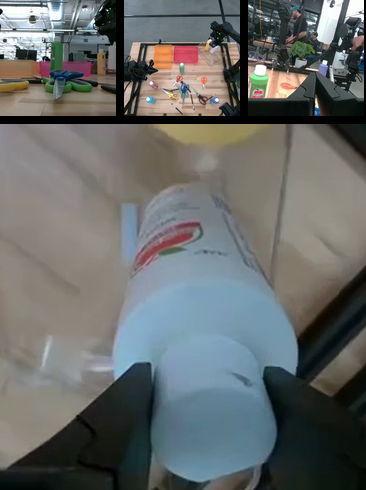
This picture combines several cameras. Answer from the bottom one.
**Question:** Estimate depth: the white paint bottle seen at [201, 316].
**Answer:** around 109 millimetres

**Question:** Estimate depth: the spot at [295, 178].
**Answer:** around 276 millimetres

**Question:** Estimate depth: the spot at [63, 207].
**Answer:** around 271 millimetres

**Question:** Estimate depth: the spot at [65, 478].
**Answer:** around 40 millimetres

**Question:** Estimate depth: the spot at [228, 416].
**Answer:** around 89 millimetres

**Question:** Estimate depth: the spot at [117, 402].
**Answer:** around 81 millimetres

